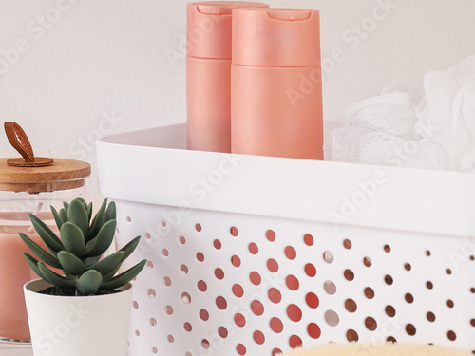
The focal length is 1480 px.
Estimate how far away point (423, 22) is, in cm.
103.4
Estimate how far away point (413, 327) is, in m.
0.772
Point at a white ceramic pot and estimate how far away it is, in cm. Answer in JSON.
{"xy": [79, 342], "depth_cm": 80.5}
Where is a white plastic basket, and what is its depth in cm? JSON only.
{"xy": [371, 262], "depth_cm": 77.6}
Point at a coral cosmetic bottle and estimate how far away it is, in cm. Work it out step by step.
Location: (277, 84)
Edge pixels: (274, 9), (281, 156)
Apparent size = √((281 - 274)² + (156 - 9)²) = 147 px
Actual size ≈ 8.0 cm
Distance from the camera = focal length × actual size / apparent size = 1480 × 8.0 / 147 = 80.5 cm
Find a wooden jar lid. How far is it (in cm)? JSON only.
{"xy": [29, 175], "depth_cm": 85.7}
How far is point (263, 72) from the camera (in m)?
0.811
